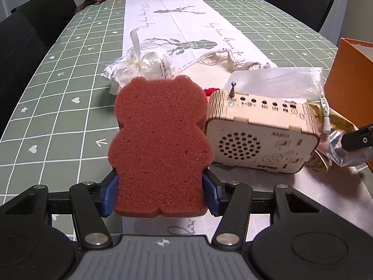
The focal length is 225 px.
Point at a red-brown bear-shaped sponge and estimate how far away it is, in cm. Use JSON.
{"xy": [160, 148], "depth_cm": 14.2}
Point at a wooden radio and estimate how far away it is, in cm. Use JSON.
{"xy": [258, 133], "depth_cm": 19.0}
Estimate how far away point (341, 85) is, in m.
0.256
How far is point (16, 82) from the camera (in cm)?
37.2
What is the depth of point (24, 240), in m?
0.052
